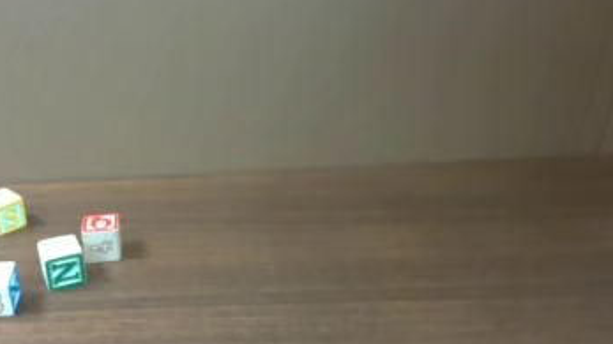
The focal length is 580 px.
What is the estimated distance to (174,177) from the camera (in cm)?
61.7

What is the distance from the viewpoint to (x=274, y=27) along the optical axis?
0.58 metres

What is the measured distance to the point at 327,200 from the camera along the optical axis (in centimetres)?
58.7

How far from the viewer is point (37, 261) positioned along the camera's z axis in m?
0.45

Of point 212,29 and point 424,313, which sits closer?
point 424,313

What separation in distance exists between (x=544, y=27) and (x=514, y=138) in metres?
0.12

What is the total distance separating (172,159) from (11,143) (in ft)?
0.56

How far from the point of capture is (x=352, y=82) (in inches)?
24.70

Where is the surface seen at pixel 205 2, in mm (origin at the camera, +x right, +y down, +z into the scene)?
(-100, -167, 557)

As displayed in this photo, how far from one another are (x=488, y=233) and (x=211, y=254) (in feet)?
0.81

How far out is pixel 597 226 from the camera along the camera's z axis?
1.851 ft

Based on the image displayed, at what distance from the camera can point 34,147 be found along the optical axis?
1.879ft

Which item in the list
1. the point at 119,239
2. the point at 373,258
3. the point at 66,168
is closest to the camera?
the point at 119,239

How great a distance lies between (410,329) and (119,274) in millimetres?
224

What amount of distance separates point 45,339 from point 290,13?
0.38 m

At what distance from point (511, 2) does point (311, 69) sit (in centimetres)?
21.4

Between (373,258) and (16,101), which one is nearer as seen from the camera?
(373,258)

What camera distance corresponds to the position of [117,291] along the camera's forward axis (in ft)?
1.38

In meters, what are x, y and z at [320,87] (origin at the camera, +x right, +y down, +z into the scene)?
(0.012, -0.090, 0.621)

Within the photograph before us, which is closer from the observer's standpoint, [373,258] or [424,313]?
[424,313]

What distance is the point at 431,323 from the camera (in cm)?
41.7

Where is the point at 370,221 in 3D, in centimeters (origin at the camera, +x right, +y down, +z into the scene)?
(5.6, 4.6, 54.9)

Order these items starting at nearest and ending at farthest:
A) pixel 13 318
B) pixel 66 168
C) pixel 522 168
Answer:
1. pixel 13 318
2. pixel 66 168
3. pixel 522 168
